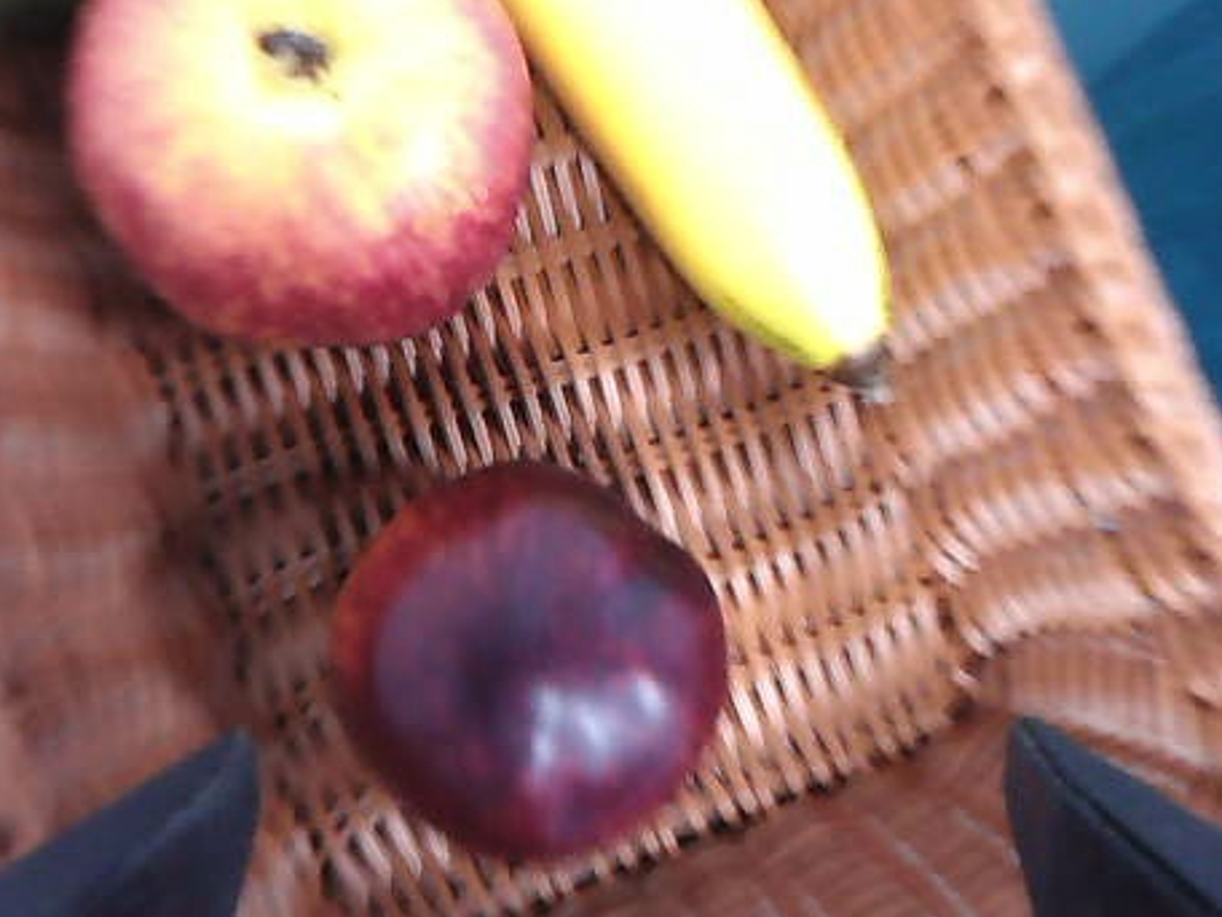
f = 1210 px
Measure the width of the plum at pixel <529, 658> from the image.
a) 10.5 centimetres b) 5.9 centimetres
b
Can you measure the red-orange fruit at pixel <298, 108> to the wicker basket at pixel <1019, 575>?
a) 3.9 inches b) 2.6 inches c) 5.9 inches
c
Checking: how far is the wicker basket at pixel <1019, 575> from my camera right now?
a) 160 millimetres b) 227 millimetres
b
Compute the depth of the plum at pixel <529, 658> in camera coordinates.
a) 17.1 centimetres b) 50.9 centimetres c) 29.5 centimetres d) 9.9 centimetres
a
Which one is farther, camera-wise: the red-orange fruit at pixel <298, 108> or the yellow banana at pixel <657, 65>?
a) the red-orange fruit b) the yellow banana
b
